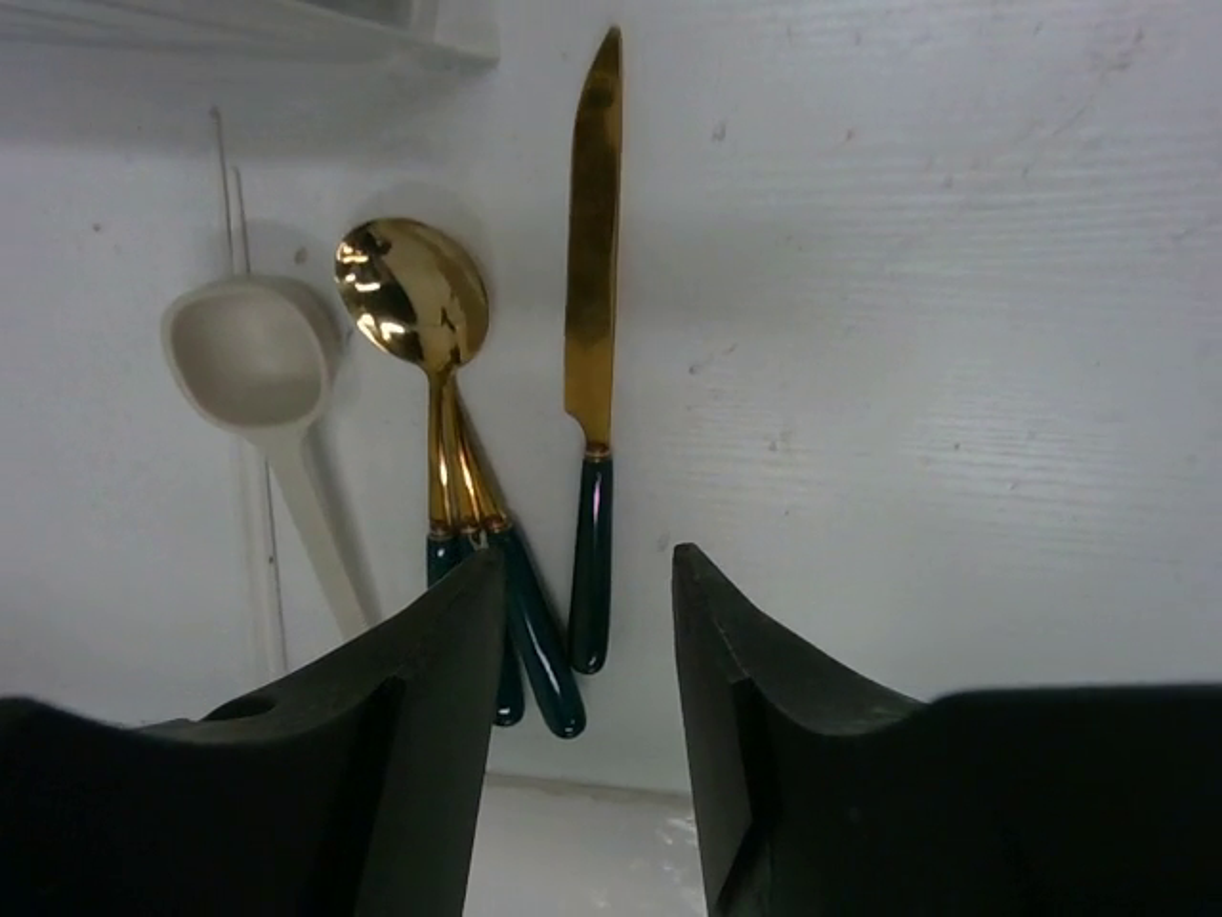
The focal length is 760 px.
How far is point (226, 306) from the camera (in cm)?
22.1
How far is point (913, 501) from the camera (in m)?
0.226
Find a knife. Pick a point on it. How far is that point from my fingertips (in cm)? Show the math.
Where the fingertips would meet: at (588, 562), depth ≈ 14.9 cm
Knife: at (600, 109), depth ≈ 19.5 cm
Ahead = object depth - fingertip depth = 19.5 - 14.9 = 4.6 cm
Right of the fingertips ≈ 0.1 cm
Down from the fingertips ≈ -11.1 cm
Straight-line distance = √(ahead² + right² + down²) = √(4.6² + 0.1² + (-11.1)²) = 12.0 cm
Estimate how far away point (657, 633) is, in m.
0.262
